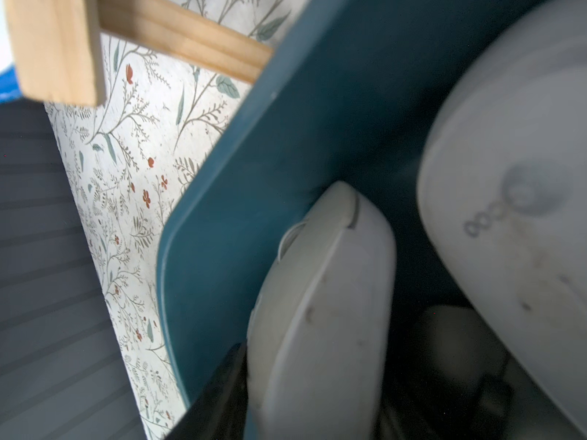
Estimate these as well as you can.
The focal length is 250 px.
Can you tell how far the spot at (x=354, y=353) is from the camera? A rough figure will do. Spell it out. six centimetres
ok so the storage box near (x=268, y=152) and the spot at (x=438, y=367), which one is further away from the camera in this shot the spot at (x=438, y=367)
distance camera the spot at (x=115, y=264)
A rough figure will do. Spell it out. thirty-seven centimetres
